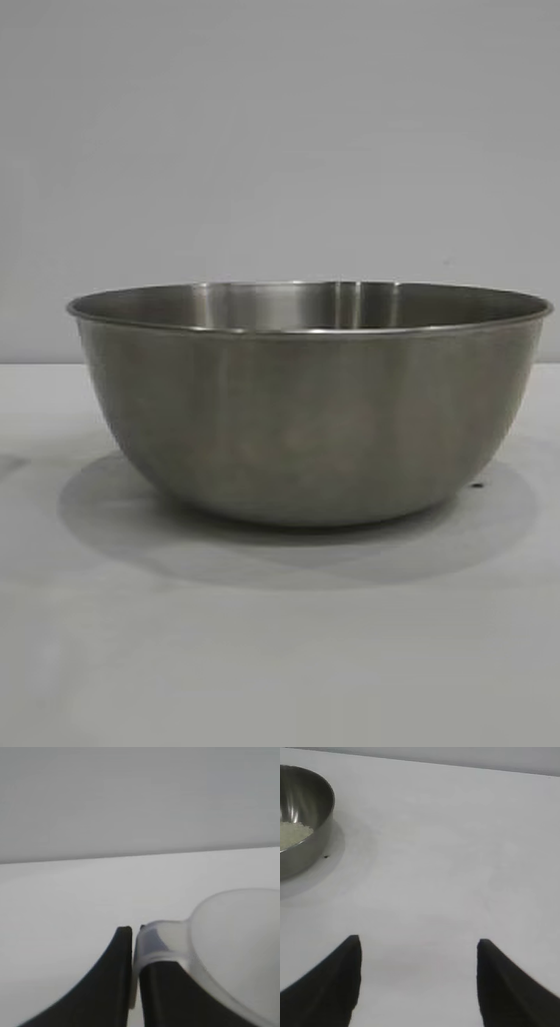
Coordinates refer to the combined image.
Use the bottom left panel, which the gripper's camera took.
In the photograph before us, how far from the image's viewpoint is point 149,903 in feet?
1.194

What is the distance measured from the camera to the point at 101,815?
40.9 cm

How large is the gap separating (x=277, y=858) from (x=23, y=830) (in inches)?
14.38

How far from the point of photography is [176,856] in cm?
45.5

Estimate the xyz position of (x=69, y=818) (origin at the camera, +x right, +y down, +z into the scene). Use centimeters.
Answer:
(-9.6, -9.4, 40.7)

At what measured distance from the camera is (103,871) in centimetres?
42.8

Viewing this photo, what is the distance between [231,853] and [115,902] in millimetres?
204

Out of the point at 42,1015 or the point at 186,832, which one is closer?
the point at 42,1015

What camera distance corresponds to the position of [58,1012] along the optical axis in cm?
6.5

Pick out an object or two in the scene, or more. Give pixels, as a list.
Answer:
- rice scoop [255,946]

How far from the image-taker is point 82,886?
39.8 centimetres

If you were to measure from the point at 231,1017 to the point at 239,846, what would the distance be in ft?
1.411

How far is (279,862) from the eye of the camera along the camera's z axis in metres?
0.434

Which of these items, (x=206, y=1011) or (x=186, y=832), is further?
(x=186, y=832)

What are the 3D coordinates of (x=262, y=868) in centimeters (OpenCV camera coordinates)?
(16.9, -2.6, 42.2)

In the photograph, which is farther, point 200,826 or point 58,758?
point 200,826

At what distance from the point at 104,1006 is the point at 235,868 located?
0.386 m

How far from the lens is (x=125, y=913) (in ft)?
1.152
